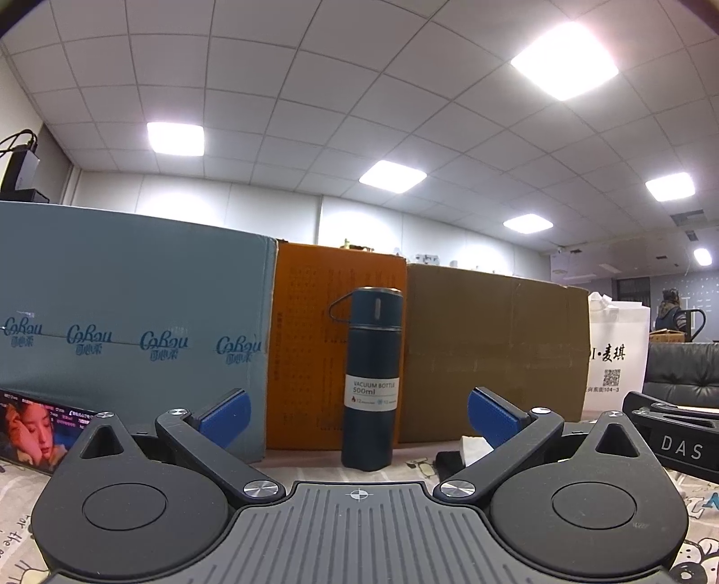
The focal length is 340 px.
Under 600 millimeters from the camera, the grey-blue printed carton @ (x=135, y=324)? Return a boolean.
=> true
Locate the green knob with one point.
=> no green knob in this image
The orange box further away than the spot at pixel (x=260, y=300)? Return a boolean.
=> true
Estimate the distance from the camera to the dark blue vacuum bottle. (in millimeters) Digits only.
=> 388
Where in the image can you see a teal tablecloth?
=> no teal tablecloth visible
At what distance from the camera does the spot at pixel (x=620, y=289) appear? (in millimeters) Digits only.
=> 4843
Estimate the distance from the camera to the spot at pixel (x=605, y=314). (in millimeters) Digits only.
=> 623
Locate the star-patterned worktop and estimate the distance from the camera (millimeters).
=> star-patterned worktop not found
